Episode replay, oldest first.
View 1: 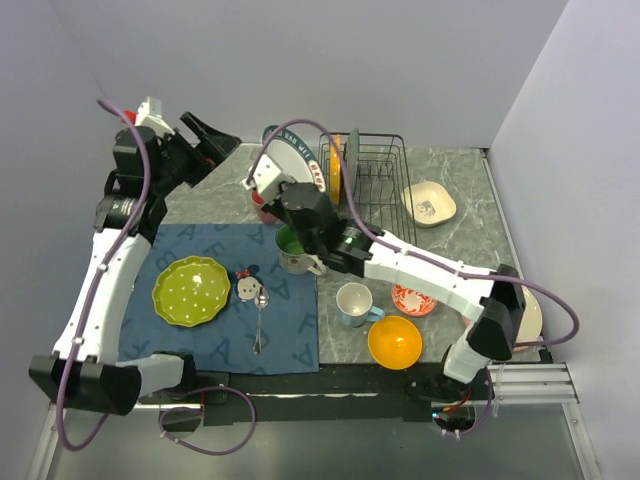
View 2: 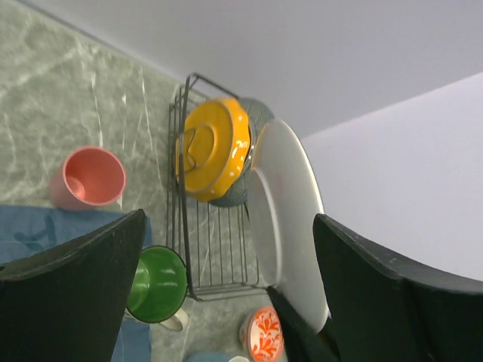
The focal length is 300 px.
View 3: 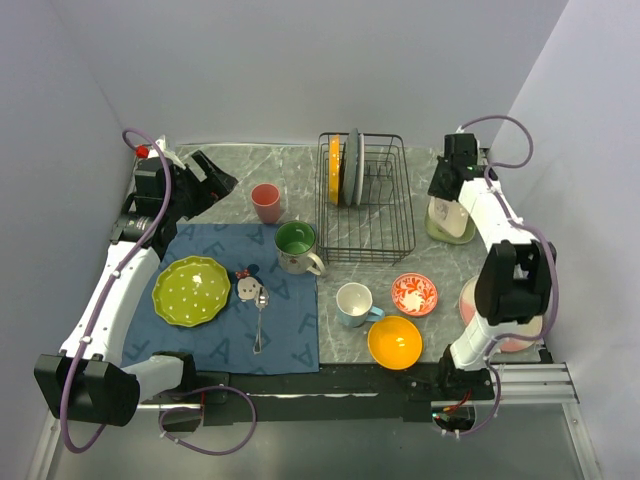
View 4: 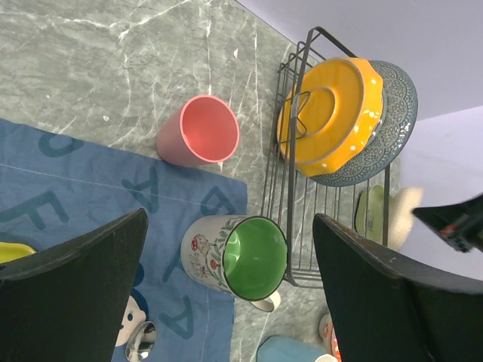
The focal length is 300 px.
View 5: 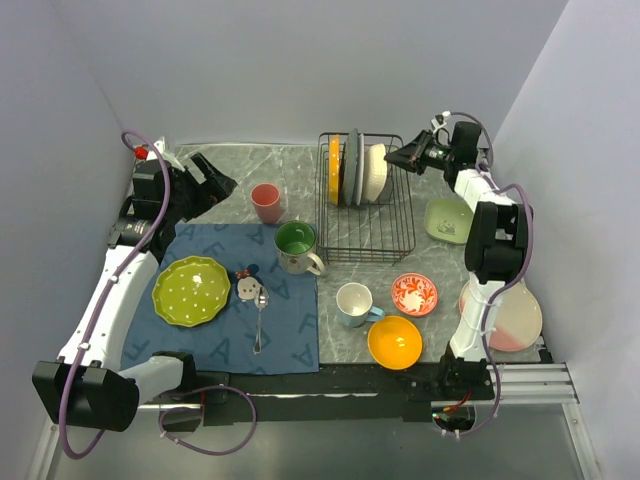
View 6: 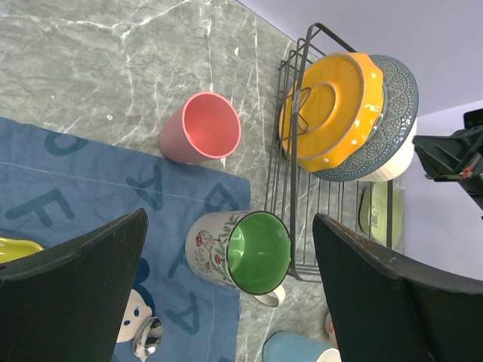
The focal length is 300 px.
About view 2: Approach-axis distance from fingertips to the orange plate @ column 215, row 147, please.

28.2 cm.

